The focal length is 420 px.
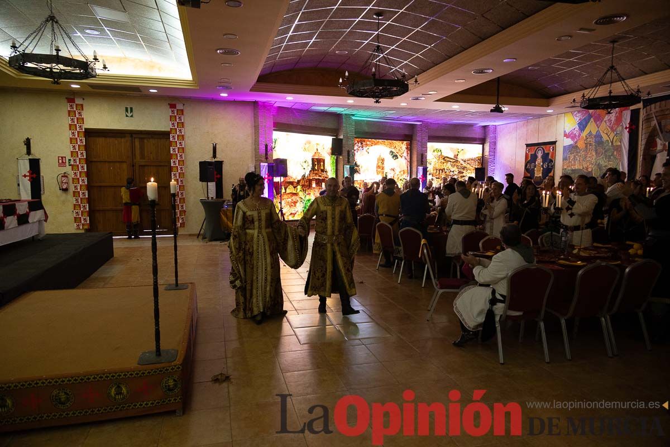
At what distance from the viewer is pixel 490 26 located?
7453 mm

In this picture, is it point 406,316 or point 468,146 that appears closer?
point 406,316

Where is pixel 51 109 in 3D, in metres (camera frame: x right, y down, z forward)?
(-7.38, -2.97, 11.01)

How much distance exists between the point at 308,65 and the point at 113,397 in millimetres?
9673

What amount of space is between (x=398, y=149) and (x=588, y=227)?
12082 millimetres

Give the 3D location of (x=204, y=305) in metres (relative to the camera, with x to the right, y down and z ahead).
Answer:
(-1.69, 1.06, 5.48)

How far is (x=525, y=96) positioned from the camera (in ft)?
42.3

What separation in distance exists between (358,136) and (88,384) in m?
14.5

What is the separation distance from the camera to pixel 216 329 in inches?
181

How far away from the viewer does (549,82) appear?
39.5 feet

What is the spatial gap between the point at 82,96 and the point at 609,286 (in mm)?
12308

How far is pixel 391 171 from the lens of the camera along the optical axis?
17375 millimetres

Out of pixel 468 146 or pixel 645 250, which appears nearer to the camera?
pixel 645 250

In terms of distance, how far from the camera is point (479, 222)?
25.1 feet

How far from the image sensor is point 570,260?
430cm

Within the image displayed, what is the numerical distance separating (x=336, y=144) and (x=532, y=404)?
11734 mm

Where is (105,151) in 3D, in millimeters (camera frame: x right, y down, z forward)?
(-6258, -1954, 11539)

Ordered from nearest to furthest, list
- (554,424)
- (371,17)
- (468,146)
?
(554,424) → (371,17) → (468,146)

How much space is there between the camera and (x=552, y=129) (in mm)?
14898

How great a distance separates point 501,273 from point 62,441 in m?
3.42

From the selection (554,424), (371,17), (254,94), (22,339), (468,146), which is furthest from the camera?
(468,146)

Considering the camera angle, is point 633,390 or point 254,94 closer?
point 633,390

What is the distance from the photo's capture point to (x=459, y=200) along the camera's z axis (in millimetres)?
6559
